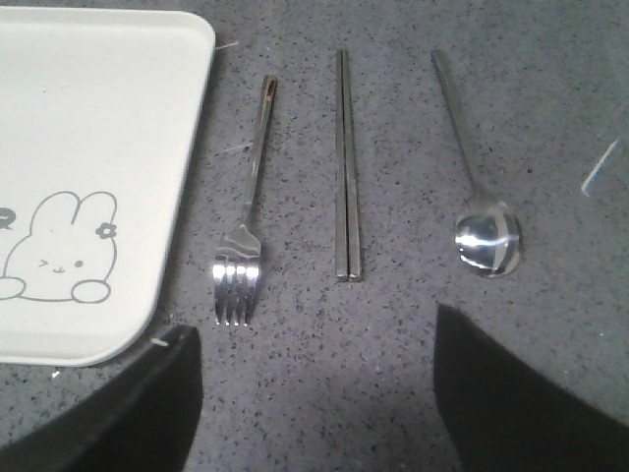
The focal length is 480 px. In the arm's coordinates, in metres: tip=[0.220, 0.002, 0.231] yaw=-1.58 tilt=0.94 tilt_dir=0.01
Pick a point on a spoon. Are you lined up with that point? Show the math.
Spoon: at (487, 233)
Spot straight below the gripper: (333, 445)
Offset right in the image ≈ 0.092 m
Offset up in the image ≈ 0.110 m
Image right, in the arm's axes = (cos(yaw), sin(yaw)) = (cos(-1.58), sin(-1.58)) = (-0.009, -1.000)
Image up, in the arm's axes = (-sin(yaw), cos(yaw)) = (1.000, -0.009)
Move = offset right · image right + offset up · image up = 0.092 · (-0.009, -1.000) + 0.110 · (1.000, -0.009) = (0.109, -0.093) m
Target = tip + move = (0.220, 0.002) + (0.109, -0.093) = (0.329, -0.091) m
Length of the move = √(0.109² + (-0.093)²) = 0.143 m
Lined up (within 0.02 m)? 0.143 ≥ 0.02, so no
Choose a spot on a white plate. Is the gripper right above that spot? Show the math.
White plate: at (103, 86)
Spot straight below the gripper: (333, 445)
Offset right in the image ≈ -0.153 m
Offset up in the image ≈ 0.233 m
Image right, in the arm's axes = (cos(yaw), sin(yaw)) = (cos(-1.58), sin(-1.58)) = (-0.009, -1.000)
Image up, in the arm's axes = (-sin(yaw), cos(yaw)) = (1.000, -0.009)
Move = offset right · image right + offset up · image up = -0.153 · (-0.009, -1.000) + 0.233 · (1.000, -0.009) = (0.234, 0.151) m
Target = tip + move = (0.220, 0.002) + (0.234, 0.151) = (0.454, 0.153) m
Length of the move = √(0.234² + 0.151²) = 0.278 m
Lined up (within 0.02 m)? 0.278 ≥ 0.02, so no
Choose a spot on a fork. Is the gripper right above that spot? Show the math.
Fork: at (237, 260)
Spot straight below the gripper: (333, 445)
Offset right in the image ≈ -0.050 m
Offset up in the image ≈ 0.093 m
Image right, in the arm's axes = (cos(yaw), sin(yaw)) = (cos(-1.58), sin(-1.58)) = (-0.009, -1.000)
Image up, in the arm's axes = (-sin(yaw), cos(yaw)) = (1.000, -0.009)
Move = offset right · image right + offset up · image up = -0.050 · (-0.009, -1.000) + 0.093 · (1.000, -0.009) = (0.093, 0.049) m
Target = tip + move = (0.220, 0.002) + (0.093, 0.049) = (0.313, 0.051) m
Length of the move = √(0.093² + 0.049²) = 0.105 m
Lined up (within 0.02 m)? 0.105 ≥ 0.02, so no
